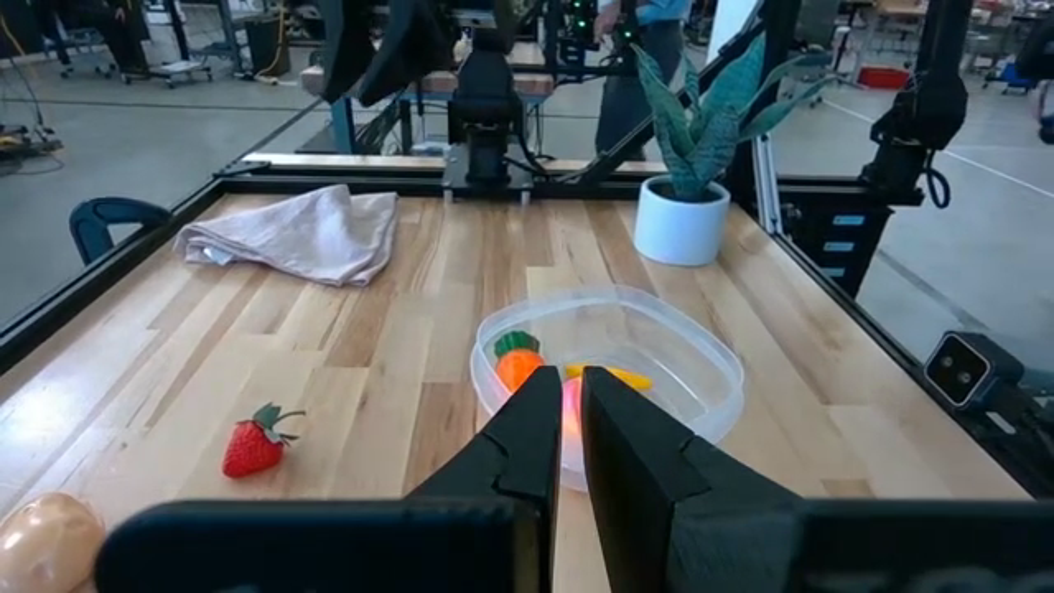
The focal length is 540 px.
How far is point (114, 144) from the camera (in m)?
3.63
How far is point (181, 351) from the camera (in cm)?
43.0
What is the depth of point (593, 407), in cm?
9.0
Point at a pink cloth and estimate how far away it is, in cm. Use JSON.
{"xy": [297, 231], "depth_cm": 57.5}
